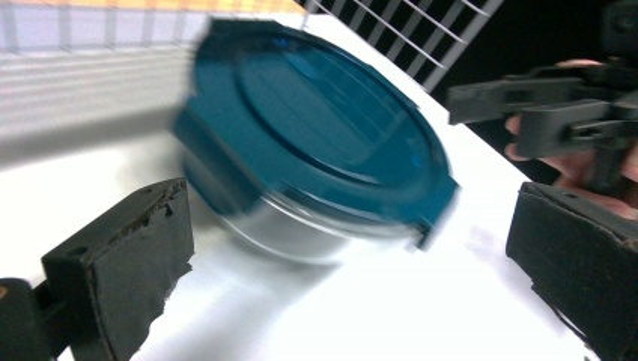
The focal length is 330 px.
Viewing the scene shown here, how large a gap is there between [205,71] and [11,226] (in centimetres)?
10.0

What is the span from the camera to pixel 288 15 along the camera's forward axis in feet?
1.48

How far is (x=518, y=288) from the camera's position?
0.28m

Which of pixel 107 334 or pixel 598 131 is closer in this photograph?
pixel 107 334

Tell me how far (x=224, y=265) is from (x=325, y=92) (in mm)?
112

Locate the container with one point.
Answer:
(316,143)

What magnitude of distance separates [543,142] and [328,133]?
0.368 ft

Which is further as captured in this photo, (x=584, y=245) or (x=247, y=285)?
(x=247, y=285)

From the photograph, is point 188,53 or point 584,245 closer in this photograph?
point 584,245

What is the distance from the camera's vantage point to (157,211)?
7.4cm

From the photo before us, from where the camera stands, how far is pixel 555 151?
17.2cm

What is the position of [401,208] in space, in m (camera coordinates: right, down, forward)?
(0.038, 0.013, 0.150)

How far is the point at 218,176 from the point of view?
130mm

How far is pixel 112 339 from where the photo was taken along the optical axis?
0.06m

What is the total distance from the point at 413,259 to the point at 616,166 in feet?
0.45

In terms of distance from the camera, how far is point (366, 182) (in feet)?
0.49

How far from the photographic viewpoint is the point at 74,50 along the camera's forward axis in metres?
0.21

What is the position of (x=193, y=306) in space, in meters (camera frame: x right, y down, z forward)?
(-0.060, 0.059, 0.154)
